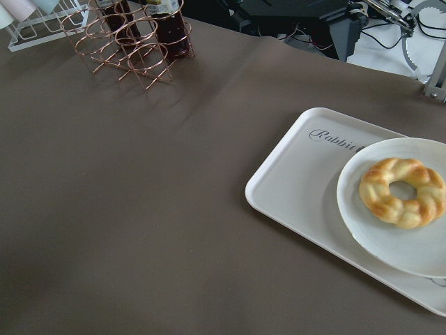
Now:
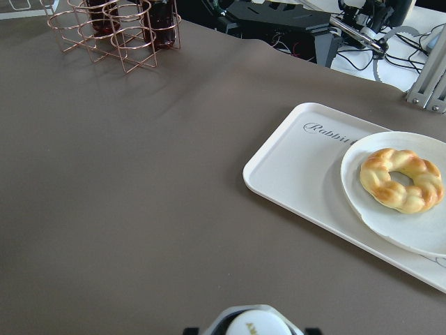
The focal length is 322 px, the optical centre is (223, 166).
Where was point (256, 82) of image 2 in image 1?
[266, 87]
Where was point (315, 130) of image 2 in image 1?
[321, 138]
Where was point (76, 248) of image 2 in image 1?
[105, 265]
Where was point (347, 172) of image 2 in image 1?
[347, 185]
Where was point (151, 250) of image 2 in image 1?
[164, 267]
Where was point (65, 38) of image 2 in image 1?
[94, 57]
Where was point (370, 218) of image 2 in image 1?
[364, 234]
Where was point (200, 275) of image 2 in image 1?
[204, 290]
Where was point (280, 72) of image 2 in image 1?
[291, 72]
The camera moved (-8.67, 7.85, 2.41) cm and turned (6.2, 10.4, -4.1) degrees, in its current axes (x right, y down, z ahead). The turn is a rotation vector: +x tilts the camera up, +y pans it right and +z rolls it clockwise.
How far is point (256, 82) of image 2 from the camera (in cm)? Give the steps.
Match in image 1: (266, 87)
Lens distortion: small
Without the rotation = (266, 87) rotated by (-6.2, -10.4, 4.1) degrees = (211, 125)
Disparity in x = 211 - 256 = -45 px
Pixels from centre = 211 - 223 = -12 px
Depth = (focal length × move right - pixels from centre × move ahead) / disparity = (322 × (-8.67) - (-12) × 2.41) / (-45) = (-2791.74 - (-28.92)) / (-45) = -2762.82 / (-45) = 61.4 cm
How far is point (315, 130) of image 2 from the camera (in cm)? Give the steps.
Match in image 1: (321, 138)
Lens distortion: small
Without the rotation = (321, 138) rotated by (-6.2, -10.4, 4.1) degrees = (260, 178)
Disparity in x = 260 - 315 = -55 px
Pixels from centre = 260 - 223 = 37 px
Depth = (focal length × move right - pixels from centre × move ahead) / disparity = (322 × (-8.67) - 37 × 2.41) / (-55) = (-2791.74 - 89.17) / (-55) = -2880.91 / (-55) = 52.4 cm
